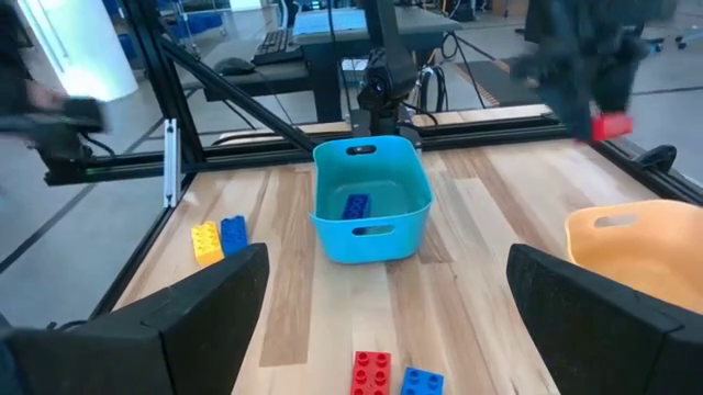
In a mirrored, selfie-style preview of this shot, which way from the blue studded plastic brick seen at (233,225) is the red block seen at (371,362): left or right? Left.
If the image's left-right axis were kept as is, which side of the blue studded plastic brick seen at (233,225) would the red block seen at (371,362) be on: right or left? Right.
If the arm drove the camera straight at either of the red block seen at (371,362) or the yellow block seen at (205,237) at the same speed, which would leave more time to stop before impact? The yellow block.
Flicking between left and right images of a stereo camera here, which would appear to jump less: the red block seen at (371,362) or the blue studded plastic brick seen at (233,225)? The blue studded plastic brick.
